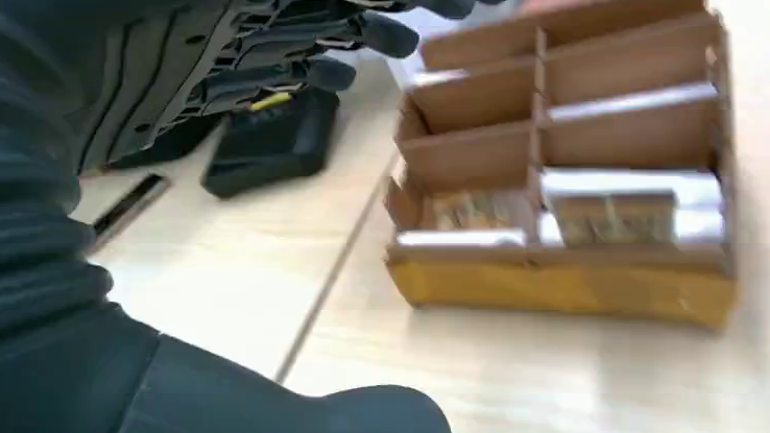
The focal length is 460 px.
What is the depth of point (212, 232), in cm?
56.3
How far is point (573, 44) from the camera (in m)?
0.311
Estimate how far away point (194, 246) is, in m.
0.552
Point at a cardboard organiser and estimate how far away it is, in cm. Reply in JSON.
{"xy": [523, 69], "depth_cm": 31.0}
